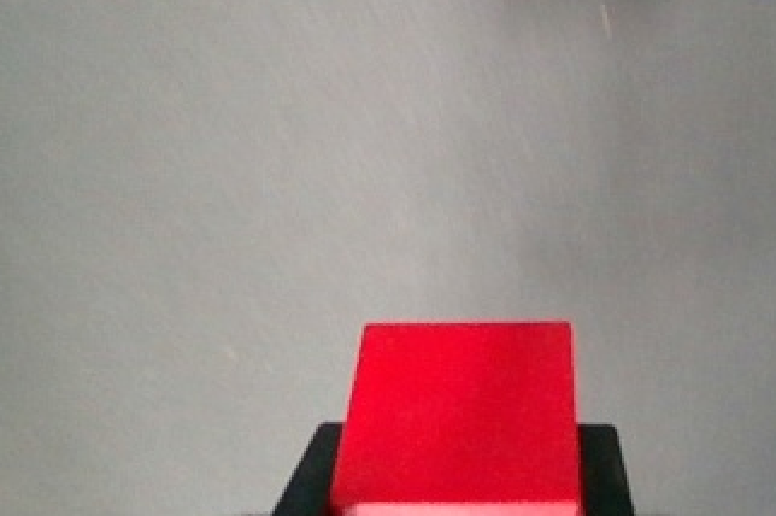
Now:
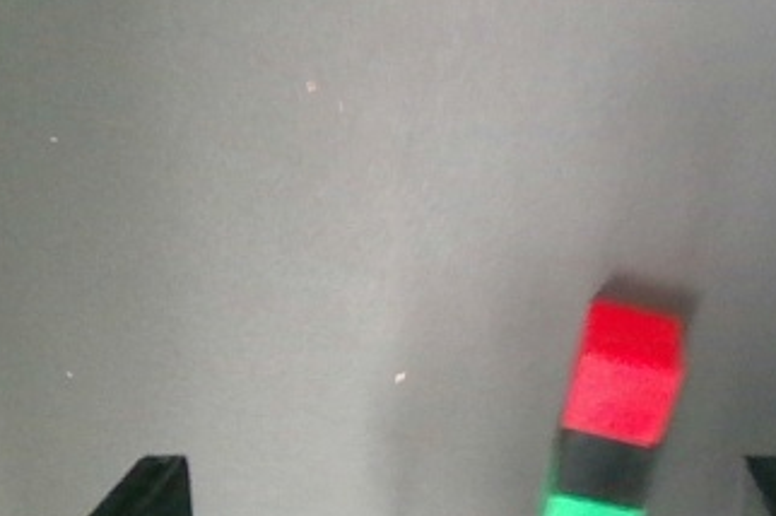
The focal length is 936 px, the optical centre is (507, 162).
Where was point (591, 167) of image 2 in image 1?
hidden
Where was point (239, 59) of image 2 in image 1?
[127, 342]
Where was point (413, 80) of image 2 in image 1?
[334, 344]
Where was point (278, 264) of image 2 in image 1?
[226, 509]
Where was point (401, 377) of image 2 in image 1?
out of view
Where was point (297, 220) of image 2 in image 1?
[236, 473]
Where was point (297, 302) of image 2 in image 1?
out of view
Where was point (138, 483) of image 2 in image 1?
on the gripper
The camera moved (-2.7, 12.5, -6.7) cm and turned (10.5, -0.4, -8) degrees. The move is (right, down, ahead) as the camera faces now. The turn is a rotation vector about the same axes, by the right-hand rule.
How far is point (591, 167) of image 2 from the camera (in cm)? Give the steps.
Match in image 1: hidden, so can't triangulate
Depth ≈ 33.9 cm
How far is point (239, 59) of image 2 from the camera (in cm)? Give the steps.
Match in image 1: (127, 342)
Lens distortion: small
Without the rotation = (127, 342) rotated by (-10.5, 0.4, 8) degrees = (82, 469)
Shift in y = 469 - 59 = 410 px
Pixels from centre = 469 - 162 = 307 px
Depth = (focal length * move down - pixels from centre * move ahead) / shift = (936 * 12.5 - 307 * (-6.7)) / 410 = (11700 - (-2056.9)) / 410 = 13756.9 / 410 = 33.6 cm
